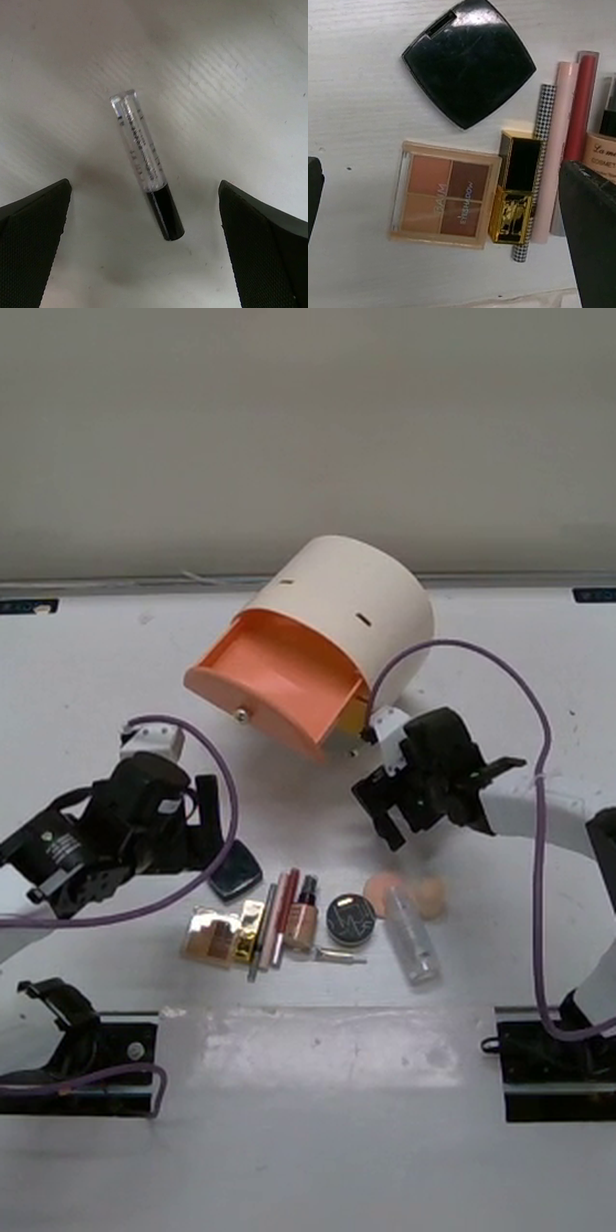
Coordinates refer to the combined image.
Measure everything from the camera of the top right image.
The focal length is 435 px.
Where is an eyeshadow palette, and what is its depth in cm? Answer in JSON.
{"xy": [445, 194], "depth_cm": 29.5}
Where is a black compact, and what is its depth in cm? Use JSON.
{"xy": [469, 59], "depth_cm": 26.9}
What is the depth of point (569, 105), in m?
0.30
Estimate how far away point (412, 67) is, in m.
0.27
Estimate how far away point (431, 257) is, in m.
0.31
